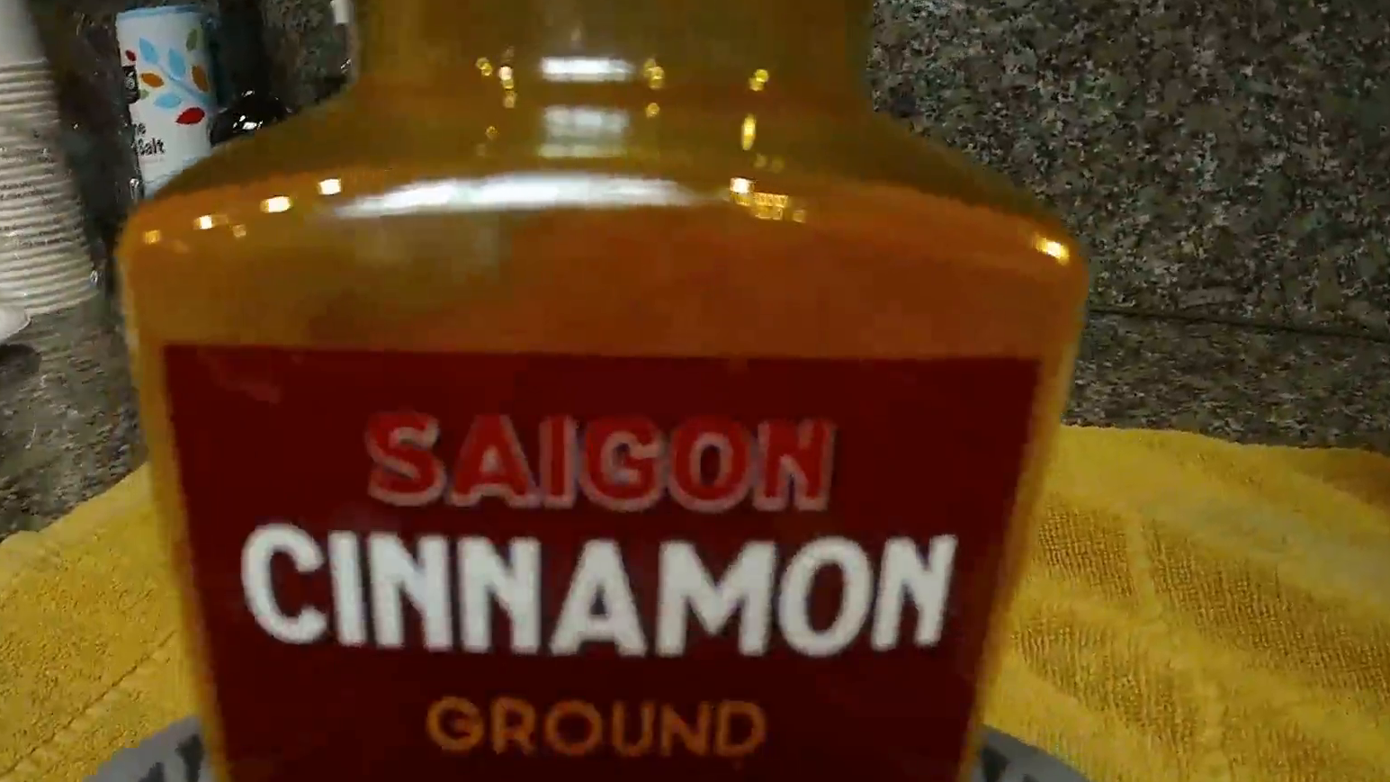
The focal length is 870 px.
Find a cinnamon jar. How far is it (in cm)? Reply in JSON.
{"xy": [595, 339], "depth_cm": 6.1}
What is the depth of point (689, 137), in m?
0.063
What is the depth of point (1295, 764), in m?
0.176
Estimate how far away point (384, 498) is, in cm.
6.6
